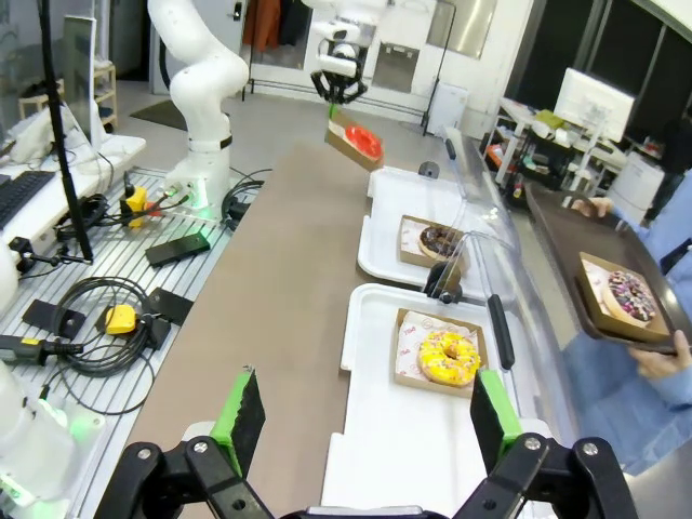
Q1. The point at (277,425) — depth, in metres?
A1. Around 0.457 metres.

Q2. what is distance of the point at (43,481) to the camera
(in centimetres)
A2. Its depth is about 37.4 centimetres.

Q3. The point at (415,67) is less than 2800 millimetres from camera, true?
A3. No.

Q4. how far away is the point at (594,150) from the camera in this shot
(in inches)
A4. It's roughly 109.0 inches from the lens.

